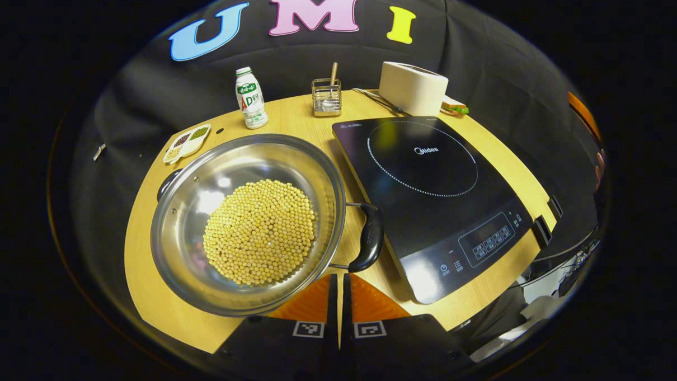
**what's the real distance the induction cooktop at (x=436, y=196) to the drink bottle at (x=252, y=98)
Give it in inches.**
Approximately 17.7 in.

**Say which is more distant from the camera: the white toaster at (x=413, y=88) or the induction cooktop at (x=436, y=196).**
The white toaster.

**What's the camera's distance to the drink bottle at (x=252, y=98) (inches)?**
Approximately 13.6 in.

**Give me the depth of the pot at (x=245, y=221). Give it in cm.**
Approximately 22.3 cm.

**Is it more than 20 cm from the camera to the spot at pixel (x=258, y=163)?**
Yes.

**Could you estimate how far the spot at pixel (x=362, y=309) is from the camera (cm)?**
Approximately 7.9 cm.

